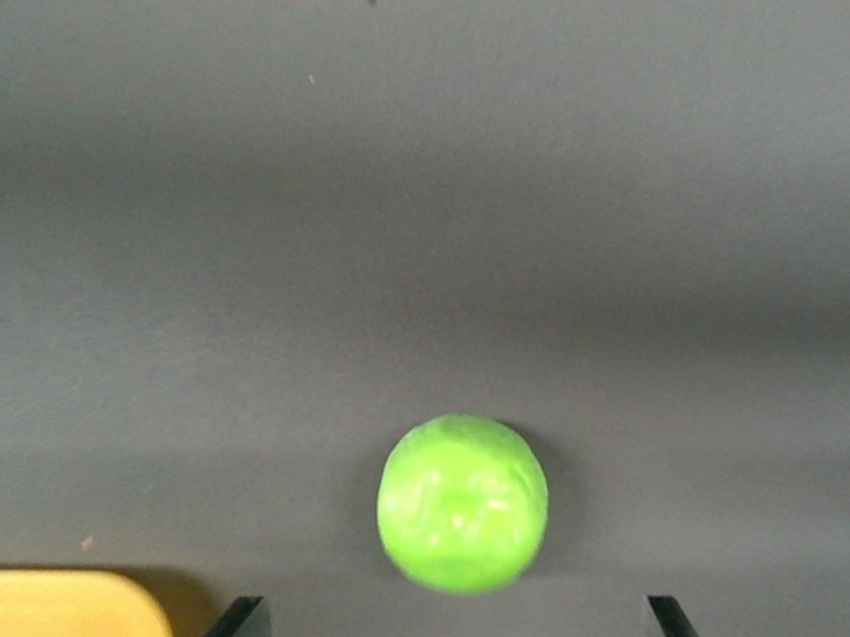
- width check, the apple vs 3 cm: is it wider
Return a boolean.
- True
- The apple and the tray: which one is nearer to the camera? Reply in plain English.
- The nearer one is the apple.
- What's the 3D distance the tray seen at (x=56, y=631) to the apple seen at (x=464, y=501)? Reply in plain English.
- Roughly 22.6 cm in a straight line.
